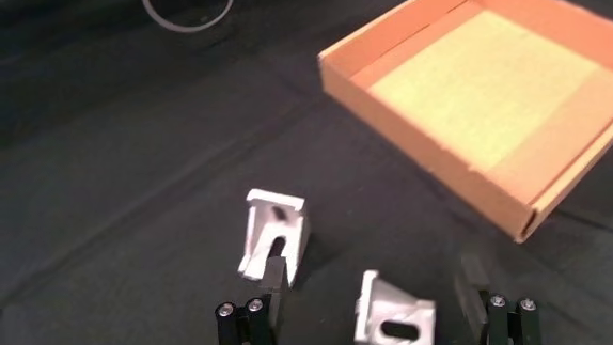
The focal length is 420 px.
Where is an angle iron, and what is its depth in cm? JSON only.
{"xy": [393, 318], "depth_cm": 23.7}
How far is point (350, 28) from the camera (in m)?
0.429
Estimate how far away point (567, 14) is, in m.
0.372
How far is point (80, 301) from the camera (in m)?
0.259
